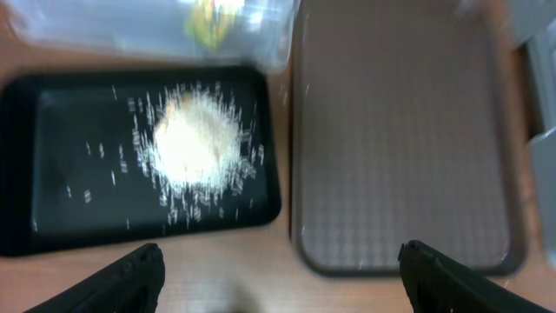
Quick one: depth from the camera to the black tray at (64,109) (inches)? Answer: The estimated depth of the black tray at (64,109) from the camera is 12.5 inches.
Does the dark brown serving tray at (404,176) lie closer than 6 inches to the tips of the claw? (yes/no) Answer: No
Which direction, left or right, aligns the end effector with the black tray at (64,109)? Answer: Relative to the end effector, the black tray at (64,109) falls on the left.
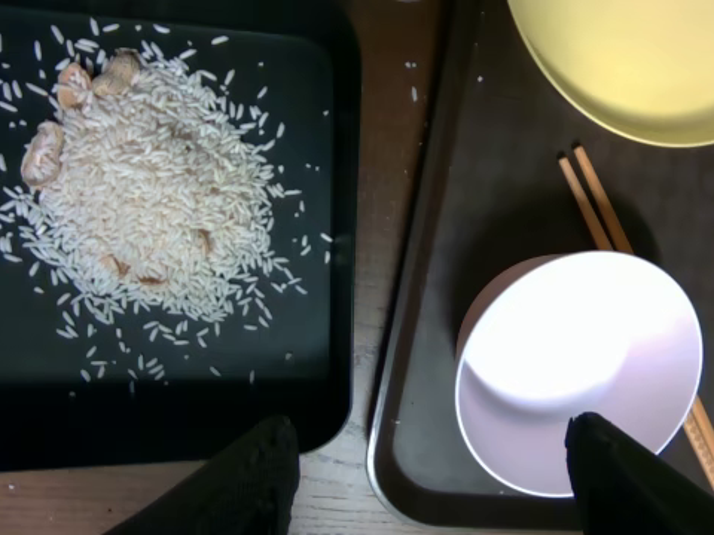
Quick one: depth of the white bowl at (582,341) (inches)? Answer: The estimated depth of the white bowl from the camera is 10.3 inches.
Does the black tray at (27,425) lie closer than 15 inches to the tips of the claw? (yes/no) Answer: Yes
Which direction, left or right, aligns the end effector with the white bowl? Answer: Relative to the end effector, the white bowl falls on the right.
